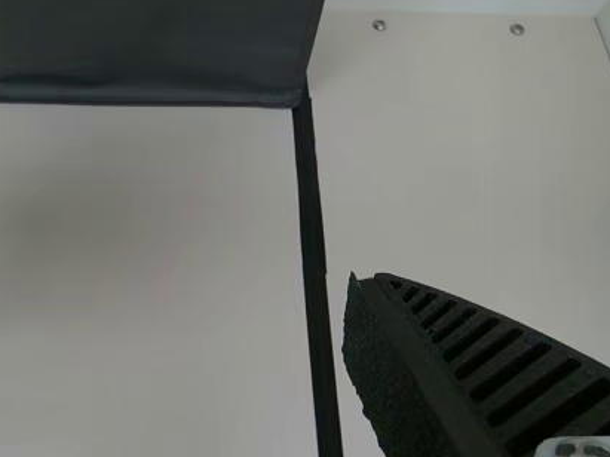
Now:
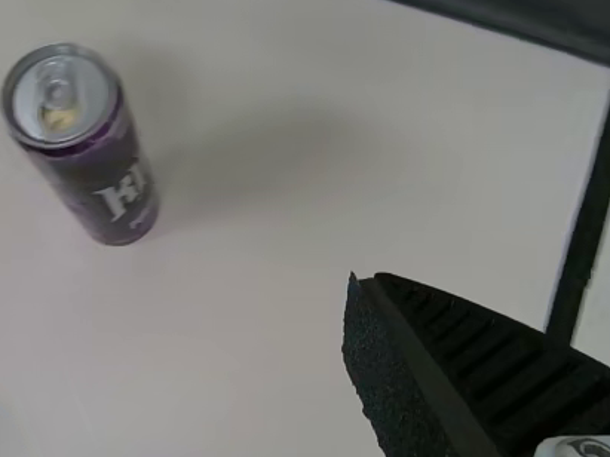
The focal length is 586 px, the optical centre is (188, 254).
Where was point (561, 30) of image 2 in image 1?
[241, 93]
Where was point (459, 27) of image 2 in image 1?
[167, 111]
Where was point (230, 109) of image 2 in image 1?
[1, 230]
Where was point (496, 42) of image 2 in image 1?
[198, 114]
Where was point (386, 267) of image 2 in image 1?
[168, 316]
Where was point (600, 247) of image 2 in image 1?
[323, 243]
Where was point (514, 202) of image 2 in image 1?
[250, 231]
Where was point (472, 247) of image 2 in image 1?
[229, 276]
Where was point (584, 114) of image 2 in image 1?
[279, 149]
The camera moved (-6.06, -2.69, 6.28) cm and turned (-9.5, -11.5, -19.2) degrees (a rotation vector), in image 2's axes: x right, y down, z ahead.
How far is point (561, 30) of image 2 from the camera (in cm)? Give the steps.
Same point in image 1: (241, 93)
Lens distortion: too large to triangulate
Estimated depth ≈ 41.4 cm
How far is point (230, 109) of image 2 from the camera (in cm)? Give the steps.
Same point in image 1: (1, 230)
Lens distortion: small
Without the rotation = (1, 230) rotated by (9.5, 11.5, 19.2) degrees = (153, 95)
Disparity in x = 153 − 230 = -77 px
Pixels from centre = 153 − 188 = -35 px
Depth = (focal length × move right − pixels from centre × move ahead) ÷ disparity = (586 × (-6.06) − (-35) × 6.28) ÷ (-77) = (-3551.16 − (-219.8)) ÷ (-77) = -3331.36 ÷ (-77) = 43.3 cm
